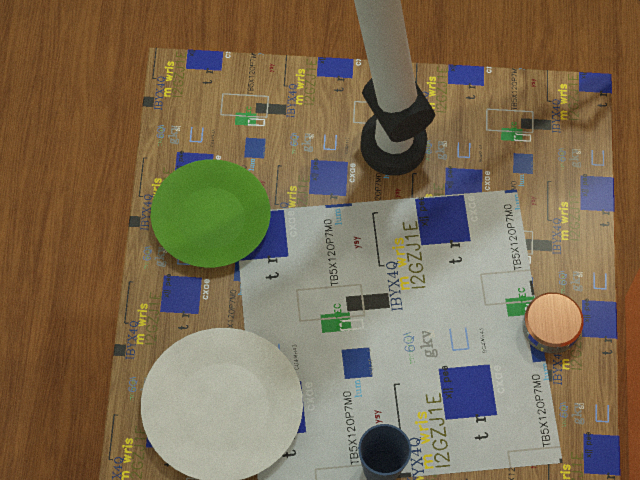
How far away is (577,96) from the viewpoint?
2.50m

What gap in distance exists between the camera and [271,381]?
229.2cm

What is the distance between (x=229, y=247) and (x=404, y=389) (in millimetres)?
335

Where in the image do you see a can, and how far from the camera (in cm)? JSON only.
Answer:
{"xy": [552, 323], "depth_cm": 230.8}

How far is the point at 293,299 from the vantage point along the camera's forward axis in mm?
2355

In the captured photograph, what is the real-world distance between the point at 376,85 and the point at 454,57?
1.38 metres

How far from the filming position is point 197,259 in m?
2.36

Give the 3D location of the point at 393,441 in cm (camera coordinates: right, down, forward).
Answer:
(10.1, 27.7, 221.4)

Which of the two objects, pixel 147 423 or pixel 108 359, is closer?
pixel 147 423

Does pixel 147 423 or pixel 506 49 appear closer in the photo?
pixel 147 423

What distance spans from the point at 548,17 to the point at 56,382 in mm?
1370

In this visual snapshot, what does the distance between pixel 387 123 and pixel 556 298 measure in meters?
0.35

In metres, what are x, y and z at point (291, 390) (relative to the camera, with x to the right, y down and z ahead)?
(-0.040, 0.213, 2.280)

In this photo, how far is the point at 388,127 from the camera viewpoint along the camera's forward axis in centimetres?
230.8

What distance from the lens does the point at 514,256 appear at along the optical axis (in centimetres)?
238.9

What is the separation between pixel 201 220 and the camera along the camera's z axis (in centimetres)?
240.1

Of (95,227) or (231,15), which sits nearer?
(95,227)

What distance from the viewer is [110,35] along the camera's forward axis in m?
3.60
